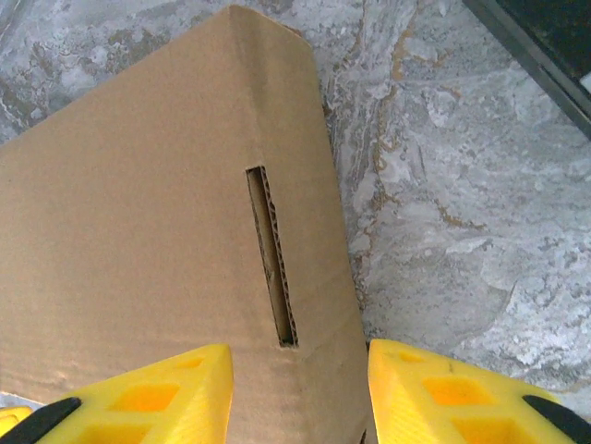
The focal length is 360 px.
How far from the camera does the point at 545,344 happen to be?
128 mm

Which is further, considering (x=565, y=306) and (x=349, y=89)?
(x=349, y=89)

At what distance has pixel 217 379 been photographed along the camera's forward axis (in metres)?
0.080

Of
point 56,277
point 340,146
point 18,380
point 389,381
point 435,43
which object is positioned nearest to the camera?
point 389,381

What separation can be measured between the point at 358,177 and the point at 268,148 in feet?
0.180

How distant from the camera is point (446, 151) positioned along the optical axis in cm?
13.4

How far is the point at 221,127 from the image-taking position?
11.3cm

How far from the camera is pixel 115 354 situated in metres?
0.168

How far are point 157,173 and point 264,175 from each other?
46mm

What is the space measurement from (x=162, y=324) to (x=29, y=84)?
0.816 ft

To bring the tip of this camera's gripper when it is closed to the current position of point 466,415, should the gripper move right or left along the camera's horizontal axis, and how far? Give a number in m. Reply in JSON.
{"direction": "right", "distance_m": 0.027}

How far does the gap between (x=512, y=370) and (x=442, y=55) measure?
12.0 centimetres

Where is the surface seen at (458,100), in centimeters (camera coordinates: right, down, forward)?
(5.8, -4.4, 12.9)

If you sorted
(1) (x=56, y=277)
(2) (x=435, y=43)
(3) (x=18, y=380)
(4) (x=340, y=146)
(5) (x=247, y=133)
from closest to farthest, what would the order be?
(5) (x=247, y=133) → (2) (x=435, y=43) → (4) (x=340, y=146) → (1) (x=56, y=277) → (3) (x=18, y=380)

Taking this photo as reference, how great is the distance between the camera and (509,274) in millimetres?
130

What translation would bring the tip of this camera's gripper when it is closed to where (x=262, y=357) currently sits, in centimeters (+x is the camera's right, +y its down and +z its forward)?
(-1.3, 1.0, 2.8)

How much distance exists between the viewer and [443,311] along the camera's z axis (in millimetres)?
145

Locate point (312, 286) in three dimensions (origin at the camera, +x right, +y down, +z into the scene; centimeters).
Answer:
(0.5, 2.2, 12.6)

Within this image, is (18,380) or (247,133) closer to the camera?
(247,133)

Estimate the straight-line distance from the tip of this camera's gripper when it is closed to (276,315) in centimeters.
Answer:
2.5

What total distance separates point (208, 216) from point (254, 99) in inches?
1.63

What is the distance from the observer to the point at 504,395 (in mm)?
63

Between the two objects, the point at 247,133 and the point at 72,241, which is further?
the point at 72,241

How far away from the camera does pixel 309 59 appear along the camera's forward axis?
14.3 cm

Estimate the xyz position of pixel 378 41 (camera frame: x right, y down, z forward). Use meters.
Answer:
(0.032, -0.071, 0.140)

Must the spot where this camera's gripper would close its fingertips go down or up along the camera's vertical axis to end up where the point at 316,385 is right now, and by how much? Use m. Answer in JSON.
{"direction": "down", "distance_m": 0.020}

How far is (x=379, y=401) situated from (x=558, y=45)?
0.302 ft
